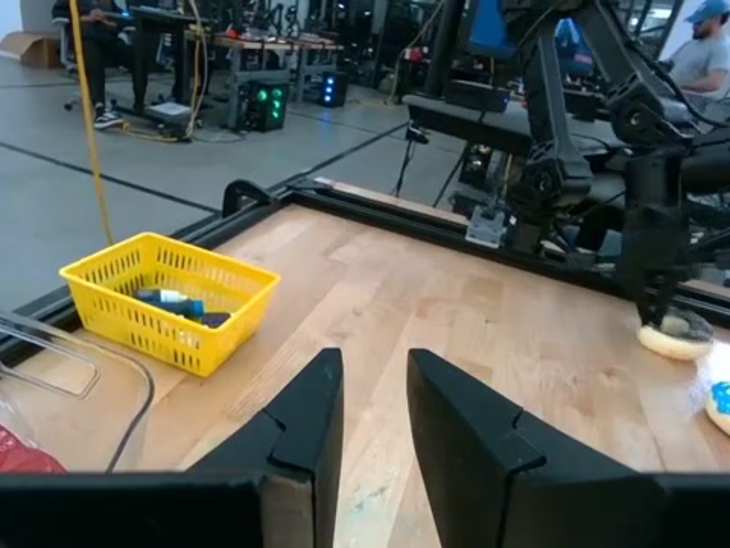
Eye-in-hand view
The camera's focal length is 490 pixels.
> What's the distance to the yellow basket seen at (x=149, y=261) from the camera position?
485 mm
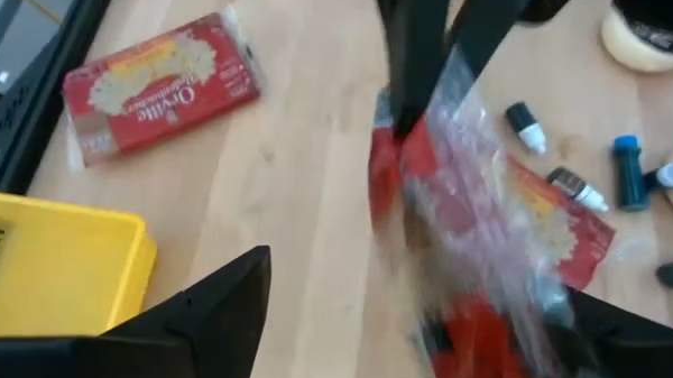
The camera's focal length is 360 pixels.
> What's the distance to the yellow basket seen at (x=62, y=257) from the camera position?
286 mm
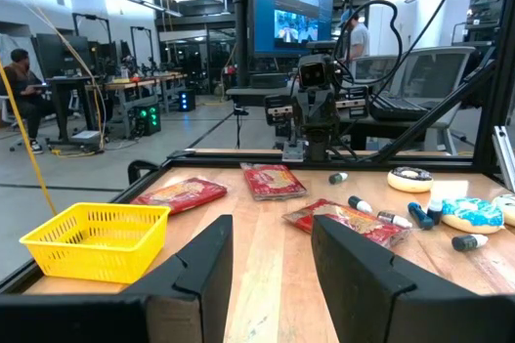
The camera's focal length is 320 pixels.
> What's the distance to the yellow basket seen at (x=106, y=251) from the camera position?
354 mm
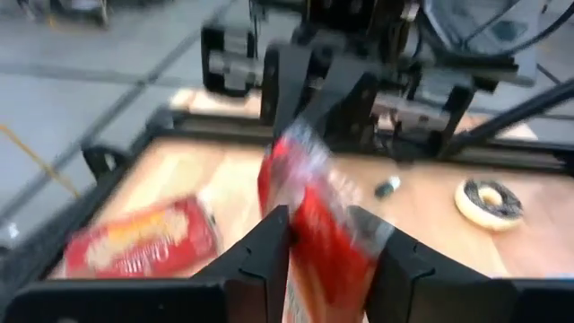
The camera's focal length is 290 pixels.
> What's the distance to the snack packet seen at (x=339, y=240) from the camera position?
81 mm
